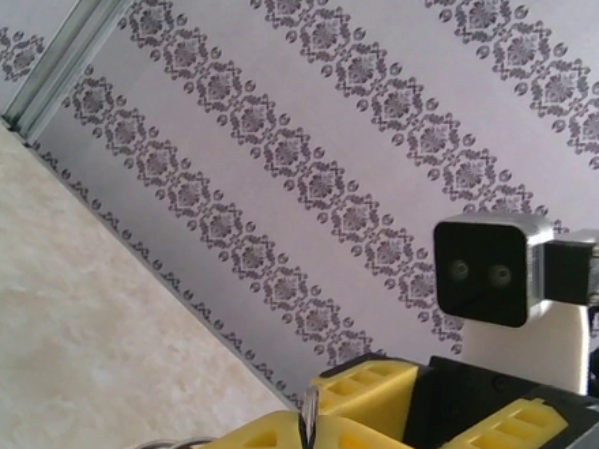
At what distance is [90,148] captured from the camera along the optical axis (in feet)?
2.421

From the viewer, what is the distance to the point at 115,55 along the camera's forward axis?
2.324 feet

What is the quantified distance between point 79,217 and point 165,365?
0.705 feet

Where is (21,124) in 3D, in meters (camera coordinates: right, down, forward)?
(-0.376, -0.135, 0.729)

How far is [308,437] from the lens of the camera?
0.080m

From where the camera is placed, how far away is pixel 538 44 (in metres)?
0.599

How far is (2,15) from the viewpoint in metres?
0.594

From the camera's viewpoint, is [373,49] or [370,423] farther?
[373,49]

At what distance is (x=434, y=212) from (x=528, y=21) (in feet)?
0.775

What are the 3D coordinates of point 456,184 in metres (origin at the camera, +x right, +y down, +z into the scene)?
(0.188, -0.048, 0.642)

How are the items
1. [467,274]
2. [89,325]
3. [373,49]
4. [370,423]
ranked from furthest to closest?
[373,49], [89,325], [467,274], [370,423]

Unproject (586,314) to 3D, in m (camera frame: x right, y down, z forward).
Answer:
(0.106, 0.034, 0.195)

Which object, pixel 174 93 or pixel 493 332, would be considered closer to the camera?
pixel 493 332

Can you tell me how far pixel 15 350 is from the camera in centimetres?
42.0

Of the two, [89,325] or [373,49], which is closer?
[89,325]

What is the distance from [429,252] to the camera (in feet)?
2.172

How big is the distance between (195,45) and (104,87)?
140 mm

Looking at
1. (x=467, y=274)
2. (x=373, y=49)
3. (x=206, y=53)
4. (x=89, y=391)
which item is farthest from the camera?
(x=206, y=53)

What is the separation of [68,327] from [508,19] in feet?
1.836

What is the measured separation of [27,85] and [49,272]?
319 mm

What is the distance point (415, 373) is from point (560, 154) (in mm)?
499

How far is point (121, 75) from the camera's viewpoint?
711 mm

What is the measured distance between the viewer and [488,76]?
616mm
